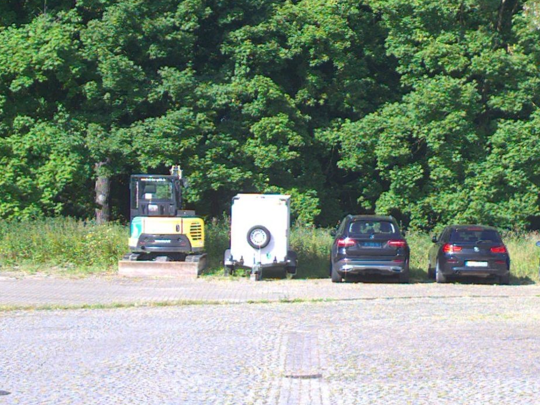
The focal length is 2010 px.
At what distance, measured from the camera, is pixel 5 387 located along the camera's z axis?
61.5 ft

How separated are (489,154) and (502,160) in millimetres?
452

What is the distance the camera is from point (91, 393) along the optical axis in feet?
58.8

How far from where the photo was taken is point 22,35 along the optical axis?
60995mm

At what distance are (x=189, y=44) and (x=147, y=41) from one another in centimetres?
130

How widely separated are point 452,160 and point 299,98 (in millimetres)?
5087

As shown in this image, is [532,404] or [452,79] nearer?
[532,404]

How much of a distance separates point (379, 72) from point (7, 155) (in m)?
12.1

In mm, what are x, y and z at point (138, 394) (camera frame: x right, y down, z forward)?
(-1193, 1722, 18158)

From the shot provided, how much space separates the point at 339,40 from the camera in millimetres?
60872

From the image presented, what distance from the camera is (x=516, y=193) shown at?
6156 cm

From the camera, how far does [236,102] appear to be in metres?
60.3

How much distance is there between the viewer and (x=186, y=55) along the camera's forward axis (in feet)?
203

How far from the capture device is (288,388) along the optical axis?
19.9 m

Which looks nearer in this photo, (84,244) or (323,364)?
(323,364)

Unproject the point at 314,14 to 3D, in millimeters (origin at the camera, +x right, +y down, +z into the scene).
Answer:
(1351, -5659, 61125)

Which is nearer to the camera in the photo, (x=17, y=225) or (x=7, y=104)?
(x=17, y=225)

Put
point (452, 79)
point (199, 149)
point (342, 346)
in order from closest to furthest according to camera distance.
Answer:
point (342, 346)
point (199, 149)
point (452, 79)

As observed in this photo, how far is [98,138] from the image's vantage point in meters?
59.6

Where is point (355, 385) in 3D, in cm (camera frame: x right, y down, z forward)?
(86, 185, 2042)

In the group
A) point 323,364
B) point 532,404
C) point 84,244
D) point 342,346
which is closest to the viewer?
point 532,404

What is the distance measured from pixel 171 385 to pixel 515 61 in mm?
42302

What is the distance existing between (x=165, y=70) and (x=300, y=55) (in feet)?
16.0
